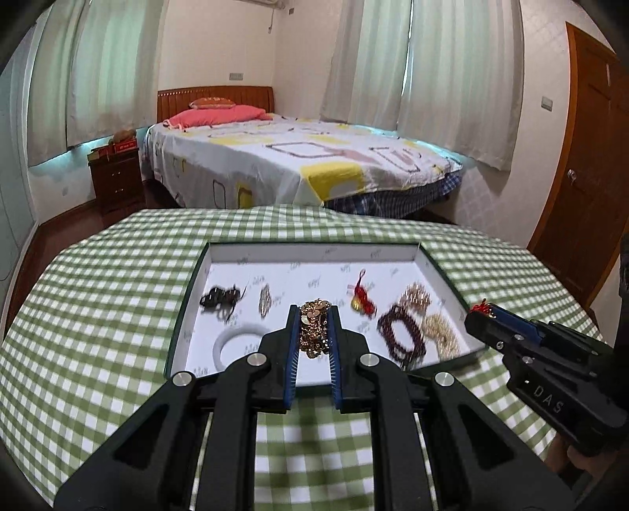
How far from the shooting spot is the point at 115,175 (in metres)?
1.338

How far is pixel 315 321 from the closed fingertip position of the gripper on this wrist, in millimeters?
5

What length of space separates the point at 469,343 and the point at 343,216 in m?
0.379

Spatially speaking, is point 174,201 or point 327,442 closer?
point 327,442

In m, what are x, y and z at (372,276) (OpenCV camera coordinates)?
(0.082, 0.032, 0.338)

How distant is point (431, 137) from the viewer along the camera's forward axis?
4.590 ft

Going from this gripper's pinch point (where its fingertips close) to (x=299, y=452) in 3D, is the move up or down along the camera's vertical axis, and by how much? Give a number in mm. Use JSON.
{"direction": "down", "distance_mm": 122}

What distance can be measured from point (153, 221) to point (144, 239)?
0.116 meters

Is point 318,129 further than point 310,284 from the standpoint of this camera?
Yes

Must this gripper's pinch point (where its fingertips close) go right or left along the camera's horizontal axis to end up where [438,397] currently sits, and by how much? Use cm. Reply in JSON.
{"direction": "right", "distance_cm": 3.6}

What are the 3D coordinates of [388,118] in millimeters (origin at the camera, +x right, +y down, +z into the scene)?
(555, -1023, 1560)

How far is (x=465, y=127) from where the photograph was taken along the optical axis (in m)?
1.196

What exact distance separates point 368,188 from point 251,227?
399mm

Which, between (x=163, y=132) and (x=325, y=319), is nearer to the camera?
(x=325, y=319)

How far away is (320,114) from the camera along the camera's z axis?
200.2 cm

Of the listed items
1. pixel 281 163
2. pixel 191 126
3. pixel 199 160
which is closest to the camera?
pixel 281 163

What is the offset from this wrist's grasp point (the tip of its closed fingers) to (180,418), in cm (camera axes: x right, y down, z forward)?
(-3.5, 0.9, -8.5)

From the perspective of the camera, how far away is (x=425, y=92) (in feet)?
4.185

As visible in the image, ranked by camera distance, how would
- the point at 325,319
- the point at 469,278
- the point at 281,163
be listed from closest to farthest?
the point at 325,319
the point at 469,278
the point at 281,163

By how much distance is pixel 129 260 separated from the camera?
1.009 feet

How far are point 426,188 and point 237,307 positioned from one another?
3.573 feet

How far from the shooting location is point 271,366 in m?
0.074

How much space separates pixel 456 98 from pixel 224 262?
5.492 feet

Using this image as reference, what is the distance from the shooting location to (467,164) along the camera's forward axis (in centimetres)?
134.9

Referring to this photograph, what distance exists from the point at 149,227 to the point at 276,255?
0.900 feet

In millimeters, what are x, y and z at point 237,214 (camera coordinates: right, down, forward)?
(-150, -78, 451)

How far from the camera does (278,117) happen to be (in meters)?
2.189
